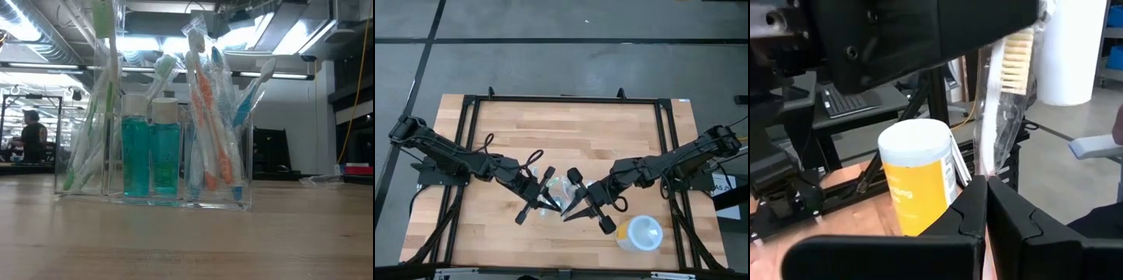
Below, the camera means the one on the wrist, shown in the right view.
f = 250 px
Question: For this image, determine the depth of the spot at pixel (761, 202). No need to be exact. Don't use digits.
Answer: sixty centimetres

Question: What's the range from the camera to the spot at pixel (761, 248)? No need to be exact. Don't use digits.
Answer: fifty-one centimetres

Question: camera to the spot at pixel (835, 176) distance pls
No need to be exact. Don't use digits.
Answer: sixty-nine centimetres

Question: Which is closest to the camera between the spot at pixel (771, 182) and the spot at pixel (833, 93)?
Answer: the spot at pixel (771, 182)

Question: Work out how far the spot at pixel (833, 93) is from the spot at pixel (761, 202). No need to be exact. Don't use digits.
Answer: sixty-six centimetres

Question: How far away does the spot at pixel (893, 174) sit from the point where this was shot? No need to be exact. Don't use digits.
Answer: thirty-six centimetres

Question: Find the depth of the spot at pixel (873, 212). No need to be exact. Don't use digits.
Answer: fifty-six centimetres

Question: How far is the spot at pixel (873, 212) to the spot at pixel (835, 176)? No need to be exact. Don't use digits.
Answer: nineteen centimetres

